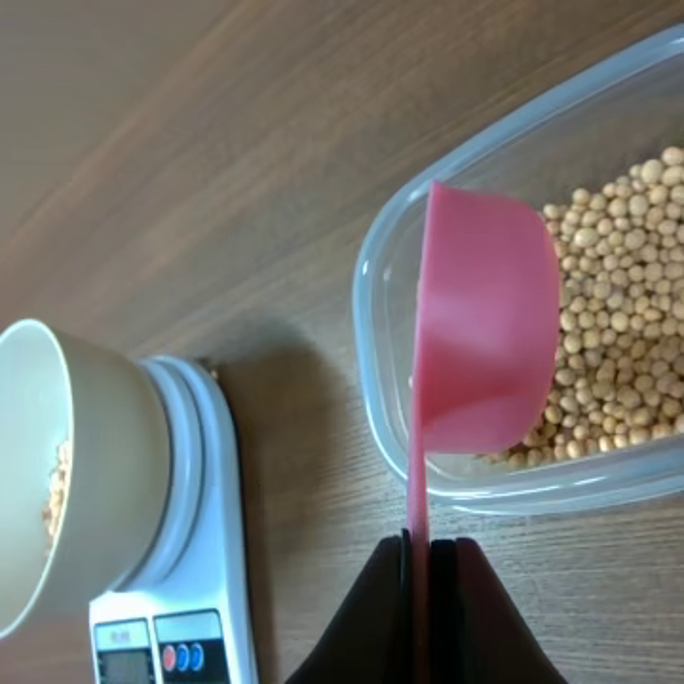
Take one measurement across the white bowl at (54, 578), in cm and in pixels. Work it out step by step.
Real size ~ 13.5 cm
Edge pixels: (26, 621), (88, 343)
Size in the image = sqrt((88 - 26)**2 + (621 - 343)**2) = 285 px
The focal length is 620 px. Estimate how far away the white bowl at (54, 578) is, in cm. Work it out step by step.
Distance = focal length * real size / size in the image = 620 * 13.5 / 285 = 29.4 cm
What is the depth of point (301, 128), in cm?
38.8
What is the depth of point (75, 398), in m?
0.291
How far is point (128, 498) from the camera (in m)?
0.307
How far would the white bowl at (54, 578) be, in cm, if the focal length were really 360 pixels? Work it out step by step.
Distance = focal length * real size / size in the image = 360 * 13.5 / 285 = 17.1 cm
